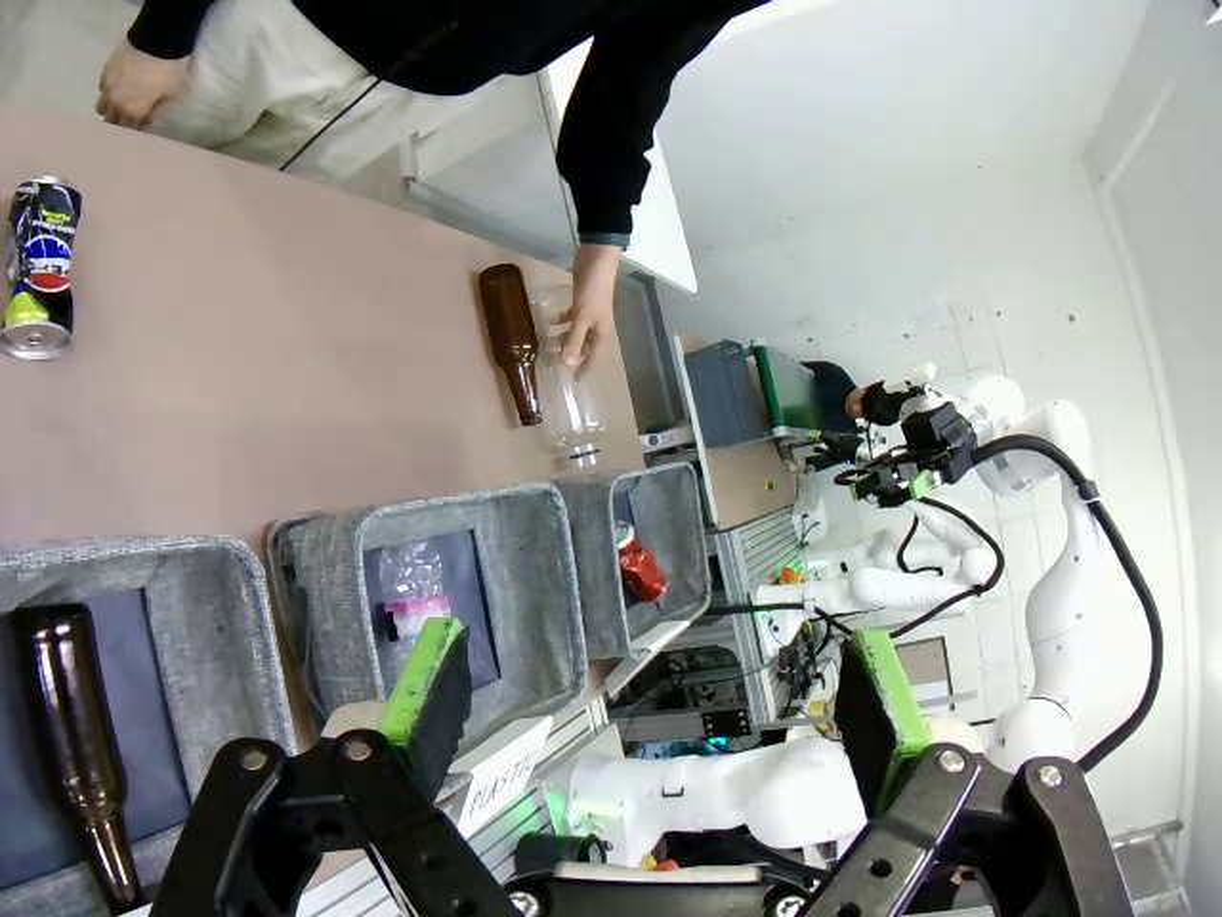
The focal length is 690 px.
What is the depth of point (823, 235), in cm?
353.1
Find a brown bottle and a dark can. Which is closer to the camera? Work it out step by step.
Brown bottle: at (503, 287), depth ≈ 79.8 cm
Dark can: at (44, 218), depth ≈ 30.9 cm
Comparison: 30.9 < 79.8
Closer: dark can
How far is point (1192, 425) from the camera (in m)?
2.435
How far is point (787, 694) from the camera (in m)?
2.028
